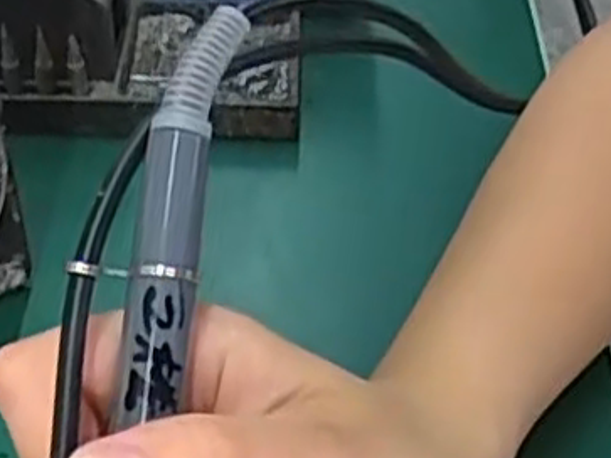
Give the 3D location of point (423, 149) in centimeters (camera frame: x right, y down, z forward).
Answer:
(4.4, -3.0, 41.6)

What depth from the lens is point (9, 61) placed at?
1.278ft

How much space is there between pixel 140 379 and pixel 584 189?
0.16 meters

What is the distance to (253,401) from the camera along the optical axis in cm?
22.0

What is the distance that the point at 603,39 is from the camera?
0.36 meters

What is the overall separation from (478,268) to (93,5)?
0.571ft

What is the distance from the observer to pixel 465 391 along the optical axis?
266mm

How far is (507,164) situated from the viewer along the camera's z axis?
0.33m

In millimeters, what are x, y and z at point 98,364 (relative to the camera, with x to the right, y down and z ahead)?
(-41, 27, 210)

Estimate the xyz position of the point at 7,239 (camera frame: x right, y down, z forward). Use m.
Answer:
(-0.096, 0.004, 0.338)

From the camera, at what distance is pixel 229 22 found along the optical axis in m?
0.23

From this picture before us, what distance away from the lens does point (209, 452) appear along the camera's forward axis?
0.19 meters

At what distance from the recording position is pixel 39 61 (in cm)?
39.3

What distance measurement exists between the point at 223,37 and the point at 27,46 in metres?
0.18

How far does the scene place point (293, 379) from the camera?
22.6 centimetres

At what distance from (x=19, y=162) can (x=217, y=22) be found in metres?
0.17
